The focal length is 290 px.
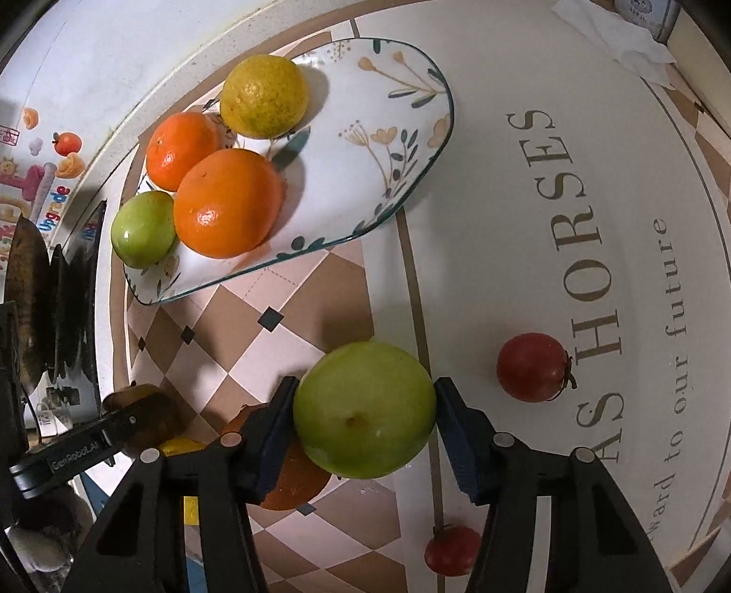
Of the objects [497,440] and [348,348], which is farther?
[348,348]

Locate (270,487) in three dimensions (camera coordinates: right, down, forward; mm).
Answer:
(-28, 55, 68)

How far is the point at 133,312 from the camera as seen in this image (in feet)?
0.726

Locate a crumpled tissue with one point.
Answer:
(612,34)

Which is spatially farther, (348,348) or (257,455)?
(348,348)

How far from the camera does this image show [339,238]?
0.120 m

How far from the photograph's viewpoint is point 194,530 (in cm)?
17.4

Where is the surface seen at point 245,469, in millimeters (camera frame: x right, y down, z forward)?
(-32, 46, 63)

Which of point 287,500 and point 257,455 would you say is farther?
point 287,500

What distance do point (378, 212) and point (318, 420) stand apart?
3.30 inches

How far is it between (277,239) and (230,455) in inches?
4.39

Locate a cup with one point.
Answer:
[643, 7]

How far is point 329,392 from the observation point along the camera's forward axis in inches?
3.44

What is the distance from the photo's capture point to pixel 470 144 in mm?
134

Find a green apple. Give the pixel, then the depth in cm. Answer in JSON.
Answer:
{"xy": [365, 410], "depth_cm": 8.1}

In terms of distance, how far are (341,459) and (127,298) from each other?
0.286m

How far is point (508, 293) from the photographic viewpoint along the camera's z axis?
12.2 centimetres

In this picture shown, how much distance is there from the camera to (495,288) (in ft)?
0.407

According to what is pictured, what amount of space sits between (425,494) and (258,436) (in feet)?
0.322

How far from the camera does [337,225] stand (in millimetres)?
131
